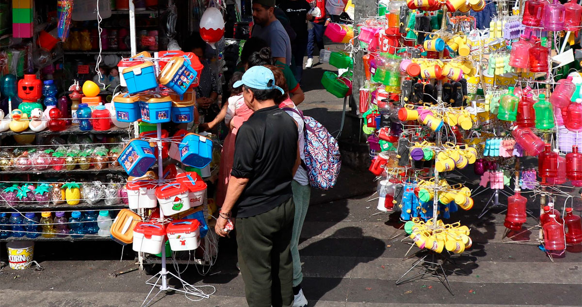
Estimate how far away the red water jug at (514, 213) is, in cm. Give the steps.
Edges: (519, 192), (513, 230)
Physical size ≈ 36.3 cm
Size in pixels = √((519 − 513)² + (230 − 192)²) = 38 px
Focal length ≈ 1230 px
Distance = focal length × physical size ÷ size in pixels = 1230 × 36.3 ÷ 38 = 1175.0 cm
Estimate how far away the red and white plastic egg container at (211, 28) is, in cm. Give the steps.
Edges: (212, 6), (212, 45)
Physical size ≈ 34.2 cm
Size in pixels = 45 − 6 = 39 px
Distance = focal length × physical size ÷ size in pixels = 1230 × 34.2 ÷ 39 = 1078.6 cm
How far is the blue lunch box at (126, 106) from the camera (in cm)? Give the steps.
Edges: (126, 93), (126, 122)
Physical size ≈ 20.1 cm
Size in pixels = 122 − 93 = 29 px
Distance = focal length × physical size ÷ size in pixels = 1230 × 20.1 ÷ 29 = 852.5 cm
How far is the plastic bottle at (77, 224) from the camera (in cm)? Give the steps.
Edges: (75, 210), (77, 237)
Physical size ≈ 22.7 cm
Size in pixels = √((77 − 75)² + (237 − 210)²) = 27 px
Distance = focal length × physical size ÷ size in pixels = 1230 × 22.7 ÷ 27 = 1034.1 cm
